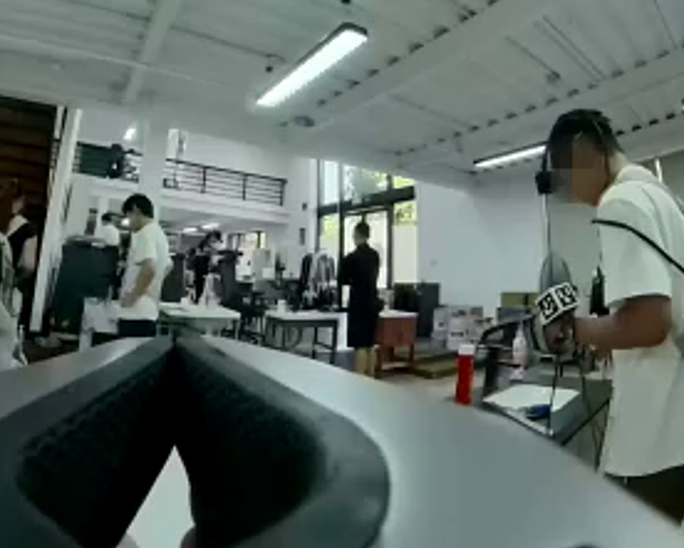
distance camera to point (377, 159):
4.8 meters.
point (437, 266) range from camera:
6.1 meters.
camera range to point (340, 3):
2.0 meters.
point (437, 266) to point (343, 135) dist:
2.7 meters.
